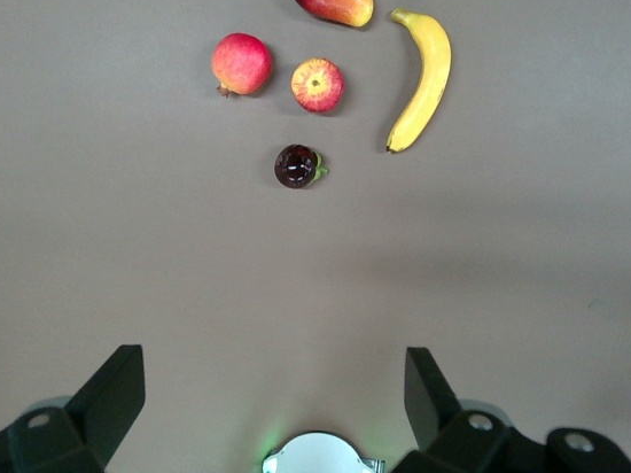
(1) Quick check: the apple located at [317, 82] wider than 2 in? Return JSON.
Solution: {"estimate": true}
